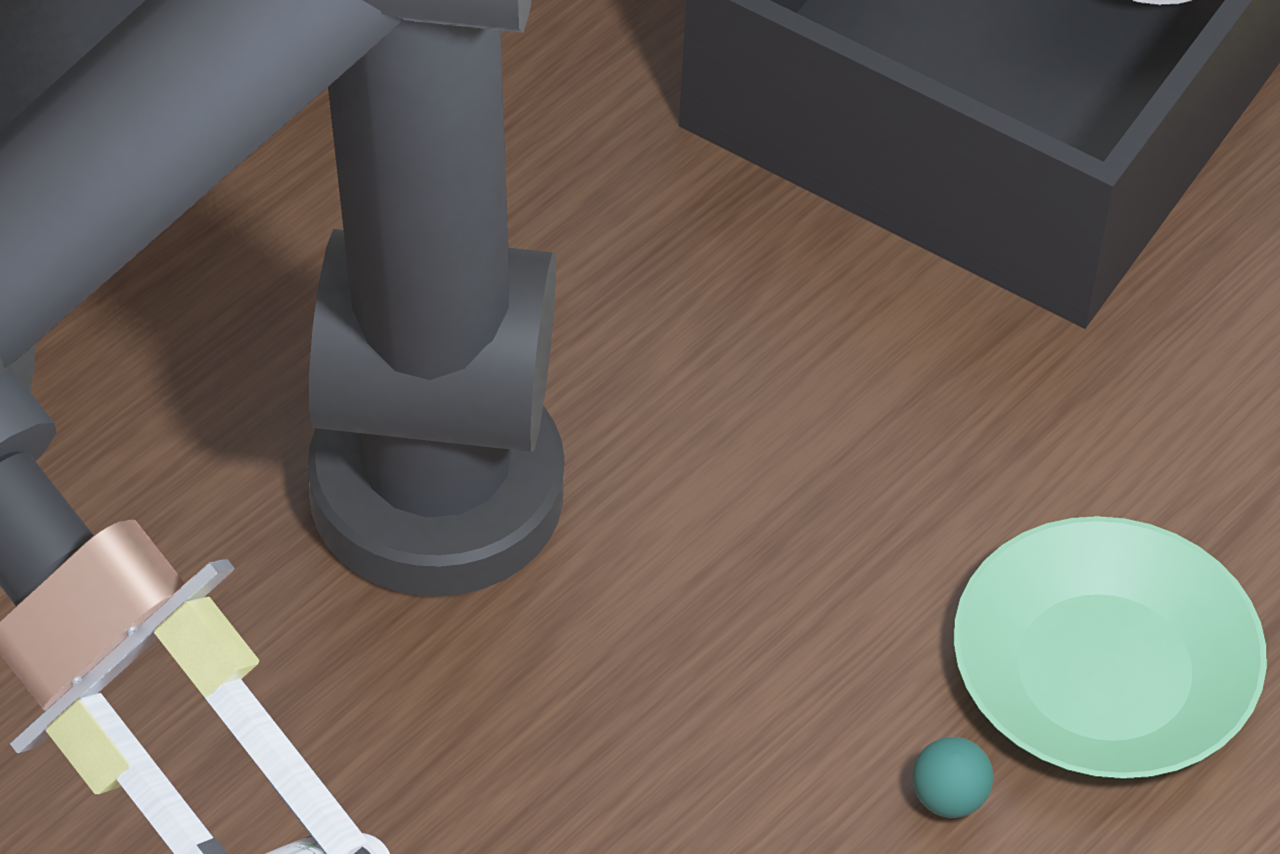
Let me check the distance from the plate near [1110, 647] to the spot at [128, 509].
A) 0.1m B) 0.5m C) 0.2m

B

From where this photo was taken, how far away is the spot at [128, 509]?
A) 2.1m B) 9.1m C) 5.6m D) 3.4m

A

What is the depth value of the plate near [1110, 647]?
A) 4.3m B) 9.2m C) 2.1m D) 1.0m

C

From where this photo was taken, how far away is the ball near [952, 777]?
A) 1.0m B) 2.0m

B

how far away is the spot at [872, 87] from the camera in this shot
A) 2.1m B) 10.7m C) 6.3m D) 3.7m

A

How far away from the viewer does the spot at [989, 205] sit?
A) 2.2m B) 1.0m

A

